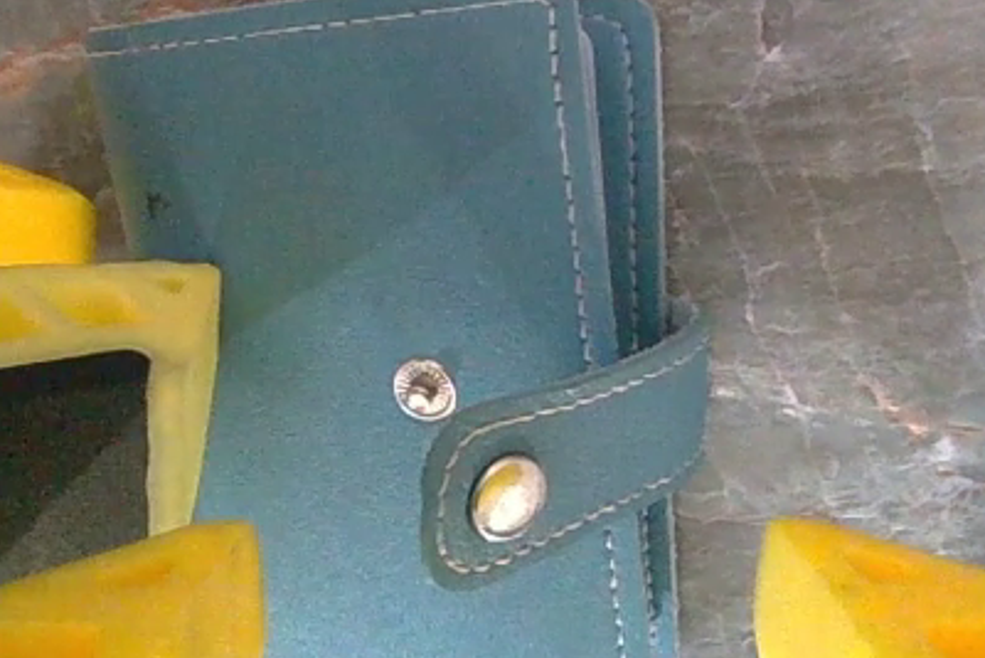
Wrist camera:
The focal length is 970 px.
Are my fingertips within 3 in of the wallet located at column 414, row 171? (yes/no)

Yes

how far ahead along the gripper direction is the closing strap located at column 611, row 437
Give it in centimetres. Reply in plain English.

The along-axis distance from the fingertips to the closing strap located at column 611, row 437 works out to 2.2 cm.

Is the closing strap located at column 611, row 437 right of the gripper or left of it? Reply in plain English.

From the hand's current position, the closing strap located at column 611, row 437 is to the right.

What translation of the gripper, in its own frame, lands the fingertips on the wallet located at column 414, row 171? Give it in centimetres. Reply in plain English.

In the end effector's own frame, reaching the wallet located at column 414, row 171 takes a move of 1.1 cm to the left, 2.4 cm up and 4.0 cm forward.

